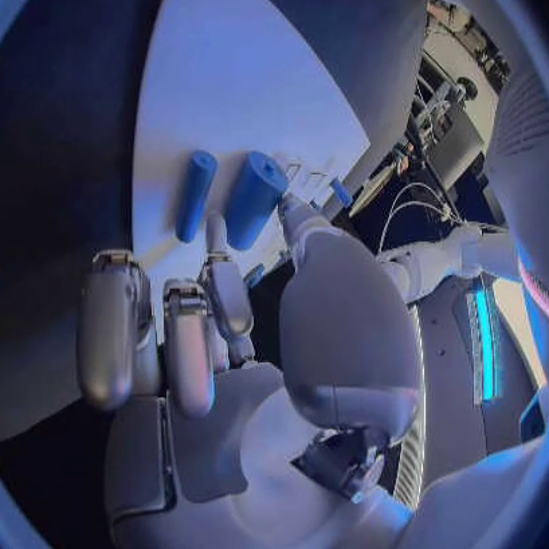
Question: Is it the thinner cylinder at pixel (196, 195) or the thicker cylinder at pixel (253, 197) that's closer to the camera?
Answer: the thinner cylinder

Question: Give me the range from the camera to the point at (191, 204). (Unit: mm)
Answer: The depth is 89 millimetres.

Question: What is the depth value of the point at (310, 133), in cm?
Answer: 14.6 centimetres, roughly.

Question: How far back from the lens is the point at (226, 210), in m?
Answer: 0.142 metres.

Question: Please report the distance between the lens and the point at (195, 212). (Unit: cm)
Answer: The depth is 9.4 centimetres.

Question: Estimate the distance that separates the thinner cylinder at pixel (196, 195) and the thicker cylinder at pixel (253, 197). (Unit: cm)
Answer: 4.5 centimetres

